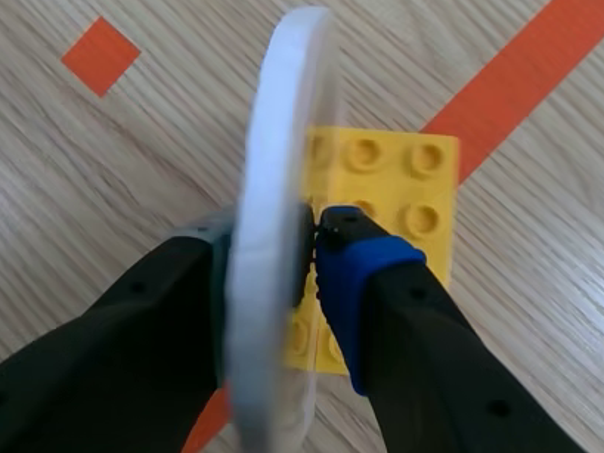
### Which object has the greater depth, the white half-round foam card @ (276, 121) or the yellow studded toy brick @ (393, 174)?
yellow studded toy brick

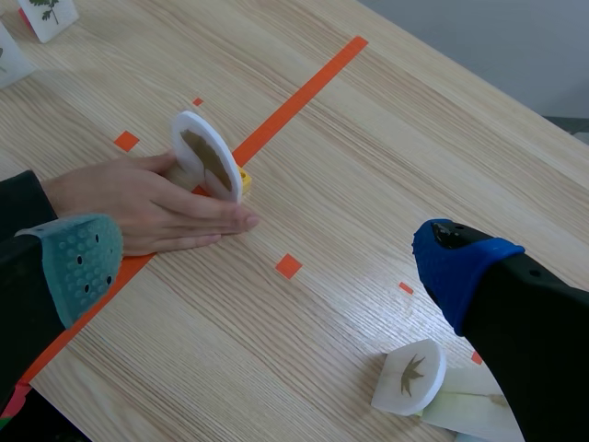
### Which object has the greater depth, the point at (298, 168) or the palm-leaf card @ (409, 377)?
point at (298, 168)

